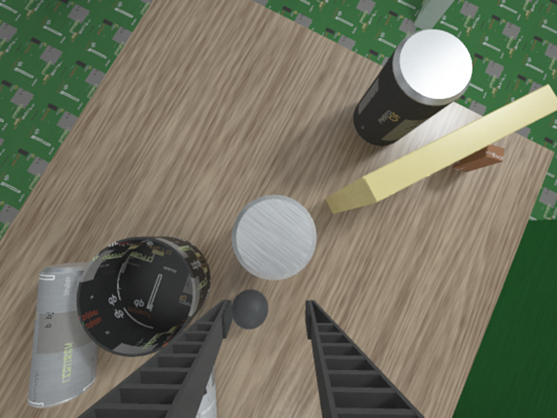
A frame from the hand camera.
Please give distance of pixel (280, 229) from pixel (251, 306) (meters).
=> 0.12 m
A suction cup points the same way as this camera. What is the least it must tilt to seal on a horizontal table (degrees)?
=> 6°
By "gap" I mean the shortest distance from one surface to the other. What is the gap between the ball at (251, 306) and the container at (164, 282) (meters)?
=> 0.03 m
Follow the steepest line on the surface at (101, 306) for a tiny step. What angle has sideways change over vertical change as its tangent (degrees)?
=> 1°
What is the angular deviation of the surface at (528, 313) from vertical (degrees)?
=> 0°
